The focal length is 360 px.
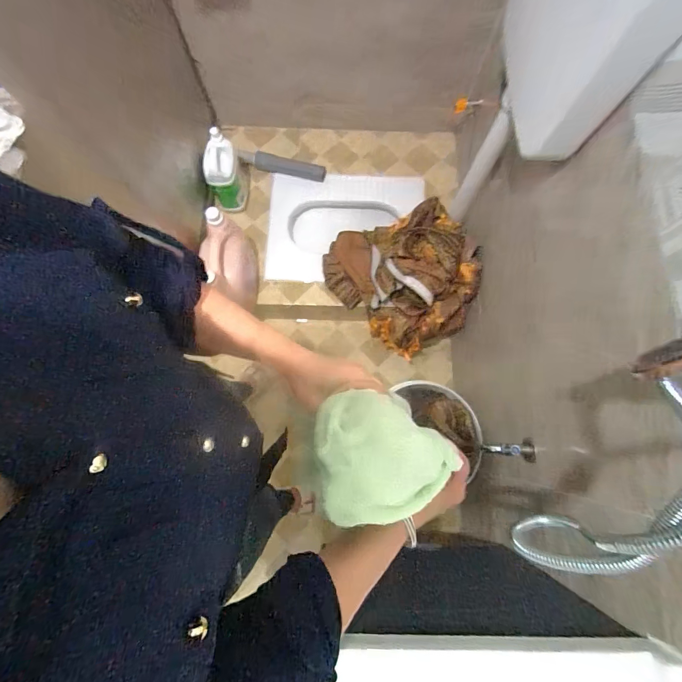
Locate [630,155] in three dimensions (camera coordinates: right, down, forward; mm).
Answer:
(422, -270, 525)

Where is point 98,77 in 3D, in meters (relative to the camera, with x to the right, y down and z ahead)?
(-0.538, -0.585, 0.800)

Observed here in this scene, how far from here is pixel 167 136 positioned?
0.976 metres

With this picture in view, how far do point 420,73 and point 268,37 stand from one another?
0.497 metres

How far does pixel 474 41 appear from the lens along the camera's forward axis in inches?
41.88

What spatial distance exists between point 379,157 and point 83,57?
88.2 cm

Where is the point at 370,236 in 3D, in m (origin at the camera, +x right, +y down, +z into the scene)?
(0.095, -0.335, 1.152)

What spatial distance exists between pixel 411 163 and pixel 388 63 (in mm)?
311

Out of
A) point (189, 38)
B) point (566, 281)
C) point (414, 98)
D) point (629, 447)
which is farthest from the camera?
point (414, 98)

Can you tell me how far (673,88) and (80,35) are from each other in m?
1.057

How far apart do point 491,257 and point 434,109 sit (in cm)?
60.9

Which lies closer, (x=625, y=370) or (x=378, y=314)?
(x=625, y=370)

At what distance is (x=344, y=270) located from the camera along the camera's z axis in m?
1.163

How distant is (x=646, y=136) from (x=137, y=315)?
0.671 meters

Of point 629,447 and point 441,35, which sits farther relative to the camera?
point 441,35

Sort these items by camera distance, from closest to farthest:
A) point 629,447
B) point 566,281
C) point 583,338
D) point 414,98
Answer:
point 629,447 < point 583,338 < point 566,281 < point 414,98

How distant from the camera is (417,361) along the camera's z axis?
4.412 ft

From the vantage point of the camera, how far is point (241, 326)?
0.394 metres

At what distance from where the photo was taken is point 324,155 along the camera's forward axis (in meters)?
1.350

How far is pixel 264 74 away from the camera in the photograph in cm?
121.0

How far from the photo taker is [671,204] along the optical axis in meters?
0.466

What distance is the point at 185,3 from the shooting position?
0.969 metres

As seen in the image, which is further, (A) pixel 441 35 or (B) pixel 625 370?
(A) pixel 441 35
